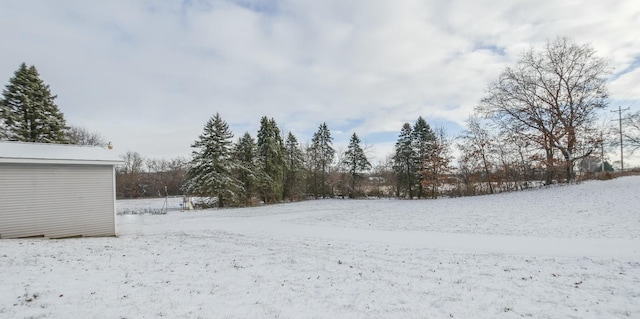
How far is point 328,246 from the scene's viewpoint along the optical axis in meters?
9.62

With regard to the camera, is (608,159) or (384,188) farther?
(384,188)

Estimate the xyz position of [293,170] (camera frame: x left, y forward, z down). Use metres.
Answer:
(3.30, 37.50, 1.37)

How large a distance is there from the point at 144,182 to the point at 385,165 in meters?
45.4

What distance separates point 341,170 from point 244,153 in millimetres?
13419

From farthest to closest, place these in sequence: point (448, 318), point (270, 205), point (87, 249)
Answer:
1. point (270, 205)
2. point (87, 249)
3. point (448, 318)

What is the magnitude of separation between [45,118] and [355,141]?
3021cm

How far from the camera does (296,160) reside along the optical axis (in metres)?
38.0

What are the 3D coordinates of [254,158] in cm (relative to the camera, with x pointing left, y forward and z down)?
(694, 3189, -11)

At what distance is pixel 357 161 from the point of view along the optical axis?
3891 cm

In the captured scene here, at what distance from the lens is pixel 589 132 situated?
21797 millimetres

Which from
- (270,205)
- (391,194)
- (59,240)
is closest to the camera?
(59,240)

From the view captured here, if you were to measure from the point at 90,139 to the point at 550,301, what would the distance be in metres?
48.0

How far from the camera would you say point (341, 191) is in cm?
3891

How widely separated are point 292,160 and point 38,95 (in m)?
23.8

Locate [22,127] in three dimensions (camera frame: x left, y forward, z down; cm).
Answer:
(2056, 2081, -221)

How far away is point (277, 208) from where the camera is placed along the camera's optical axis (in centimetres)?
2683

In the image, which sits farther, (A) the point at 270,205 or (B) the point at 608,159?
(A) the point at 270,205

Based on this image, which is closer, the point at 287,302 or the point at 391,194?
the point at 287,302

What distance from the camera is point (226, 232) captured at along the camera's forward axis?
1316cm

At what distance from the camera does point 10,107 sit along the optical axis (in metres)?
20.8

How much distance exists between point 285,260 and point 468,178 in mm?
24751

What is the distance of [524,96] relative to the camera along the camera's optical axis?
23.4 metres
